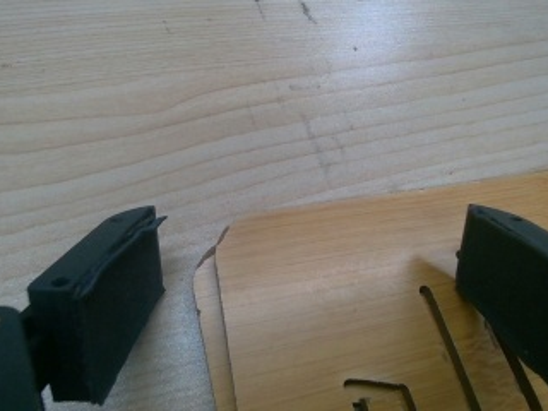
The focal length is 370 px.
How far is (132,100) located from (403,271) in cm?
10.6

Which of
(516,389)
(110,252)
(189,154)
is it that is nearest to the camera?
(110,252)

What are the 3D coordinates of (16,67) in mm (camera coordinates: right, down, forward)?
(-94, -50, 133)

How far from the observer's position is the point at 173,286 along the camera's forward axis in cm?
10.2

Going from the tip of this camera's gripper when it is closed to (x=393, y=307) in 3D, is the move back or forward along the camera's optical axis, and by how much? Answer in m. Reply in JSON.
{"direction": "back", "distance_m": 0.018}

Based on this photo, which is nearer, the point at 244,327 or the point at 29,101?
the point at 244,327

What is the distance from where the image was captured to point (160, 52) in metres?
0.14

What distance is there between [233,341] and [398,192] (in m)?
0.07

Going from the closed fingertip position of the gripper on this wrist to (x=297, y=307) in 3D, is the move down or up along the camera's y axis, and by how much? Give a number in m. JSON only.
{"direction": "down", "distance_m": 0.018}

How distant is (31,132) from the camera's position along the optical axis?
0.12 m

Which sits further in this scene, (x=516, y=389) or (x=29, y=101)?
(x=29, y=101)

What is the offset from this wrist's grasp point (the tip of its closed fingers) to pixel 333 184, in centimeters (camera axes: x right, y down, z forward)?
(1.1, -1.5, 0.9)

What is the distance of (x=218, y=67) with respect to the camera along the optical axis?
145 millimetres

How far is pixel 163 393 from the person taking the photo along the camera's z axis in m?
0.09

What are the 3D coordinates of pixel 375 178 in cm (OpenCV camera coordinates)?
(3.4, -0.9, 12.6)

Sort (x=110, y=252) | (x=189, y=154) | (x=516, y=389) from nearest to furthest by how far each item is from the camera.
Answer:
(x=110, y=252) < (x=516, y=389) < (x=189, y=154)

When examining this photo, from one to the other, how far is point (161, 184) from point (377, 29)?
0.12m

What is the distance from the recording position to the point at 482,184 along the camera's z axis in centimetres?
11.9

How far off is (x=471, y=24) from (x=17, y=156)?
7.86 inches

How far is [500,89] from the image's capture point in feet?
0.51

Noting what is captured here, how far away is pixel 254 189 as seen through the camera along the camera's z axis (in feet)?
0.39

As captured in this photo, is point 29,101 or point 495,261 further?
point 29,101

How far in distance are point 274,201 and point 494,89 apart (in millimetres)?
110

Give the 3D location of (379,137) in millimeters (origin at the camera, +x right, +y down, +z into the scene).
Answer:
(38, -25, 135)

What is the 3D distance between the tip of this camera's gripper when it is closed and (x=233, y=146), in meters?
0.04

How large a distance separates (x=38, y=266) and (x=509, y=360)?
0.12m

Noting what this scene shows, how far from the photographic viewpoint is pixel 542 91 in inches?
6.24
